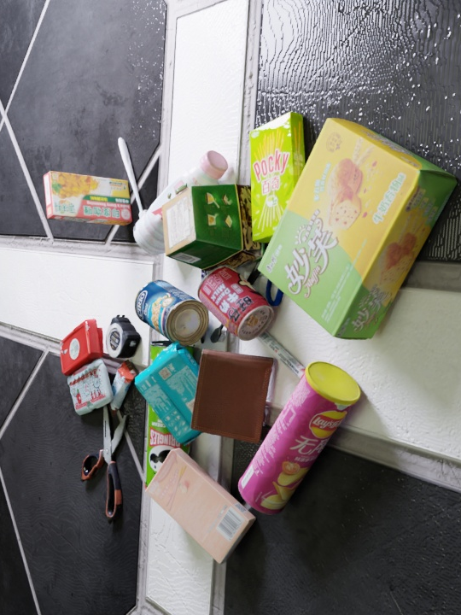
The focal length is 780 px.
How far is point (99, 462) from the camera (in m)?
1.432
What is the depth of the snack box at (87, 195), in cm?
134.4
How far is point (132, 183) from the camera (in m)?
1.349
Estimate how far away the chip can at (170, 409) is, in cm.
122.1
